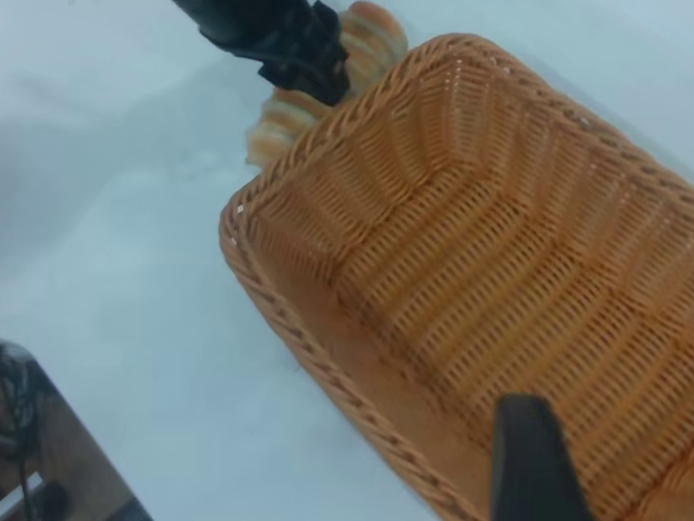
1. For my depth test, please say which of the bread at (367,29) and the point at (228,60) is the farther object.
The point at (228,60)
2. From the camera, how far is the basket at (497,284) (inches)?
Roughly 18.9 inches
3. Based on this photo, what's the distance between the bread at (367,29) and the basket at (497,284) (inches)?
Roughly 6.9 inches
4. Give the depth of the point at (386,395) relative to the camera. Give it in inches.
Roughly 16.6 inches
